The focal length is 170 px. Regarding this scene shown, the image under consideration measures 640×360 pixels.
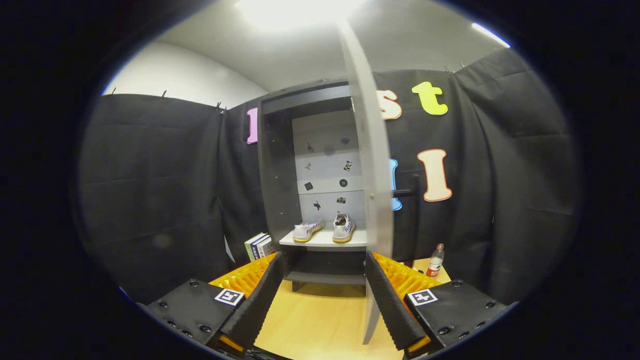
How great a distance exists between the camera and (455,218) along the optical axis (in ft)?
2.063

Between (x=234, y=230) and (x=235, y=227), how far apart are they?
29mm

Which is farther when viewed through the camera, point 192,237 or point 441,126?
point 192,237

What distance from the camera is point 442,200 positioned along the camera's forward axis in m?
0.668

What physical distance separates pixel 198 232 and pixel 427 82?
5.636 ft

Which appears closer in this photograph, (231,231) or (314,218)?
(314,218)

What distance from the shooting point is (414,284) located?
0.253 ft

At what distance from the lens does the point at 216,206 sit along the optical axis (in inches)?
40.77

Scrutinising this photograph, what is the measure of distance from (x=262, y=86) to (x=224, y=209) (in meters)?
1.777

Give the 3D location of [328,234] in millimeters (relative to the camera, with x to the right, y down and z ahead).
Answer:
(33, 240, 630)

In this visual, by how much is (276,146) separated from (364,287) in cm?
80.3

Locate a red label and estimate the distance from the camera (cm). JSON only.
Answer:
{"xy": [435, 260], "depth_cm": 47.8}

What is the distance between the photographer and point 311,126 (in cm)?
83.7

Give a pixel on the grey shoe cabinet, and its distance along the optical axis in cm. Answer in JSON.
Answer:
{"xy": [275, 165], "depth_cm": 66.7}

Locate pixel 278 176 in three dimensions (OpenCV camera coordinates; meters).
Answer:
(-0.170, -0.018, 0.682)

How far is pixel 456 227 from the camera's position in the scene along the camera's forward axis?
2.039 ft

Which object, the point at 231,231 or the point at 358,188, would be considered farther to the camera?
the point at 231,231

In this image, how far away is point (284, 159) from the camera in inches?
29.34

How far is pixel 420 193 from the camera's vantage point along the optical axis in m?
0.711
